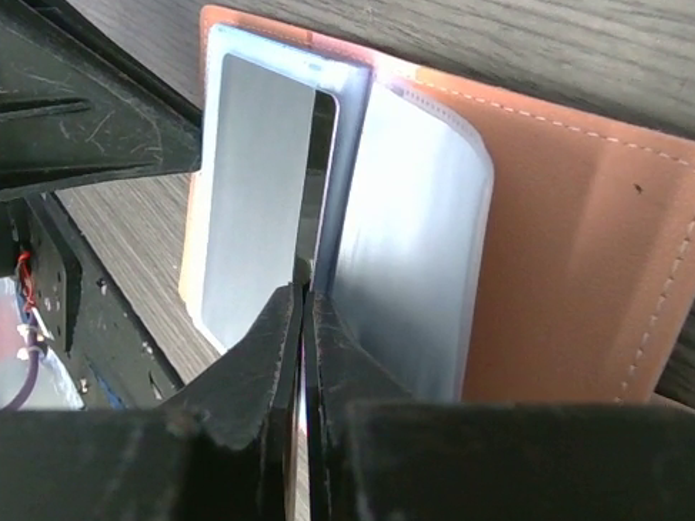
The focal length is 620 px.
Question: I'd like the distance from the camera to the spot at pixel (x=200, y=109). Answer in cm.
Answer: about 19.2 cm

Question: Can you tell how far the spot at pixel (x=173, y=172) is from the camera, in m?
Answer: about 0.186 m

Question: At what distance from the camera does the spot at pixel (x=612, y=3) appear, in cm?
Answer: about 9.8 cm

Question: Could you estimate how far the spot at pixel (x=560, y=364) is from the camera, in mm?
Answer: about 111 mm

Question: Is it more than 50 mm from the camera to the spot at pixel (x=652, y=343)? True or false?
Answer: true

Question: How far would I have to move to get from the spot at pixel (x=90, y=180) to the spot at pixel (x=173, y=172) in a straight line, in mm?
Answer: about 24 mm

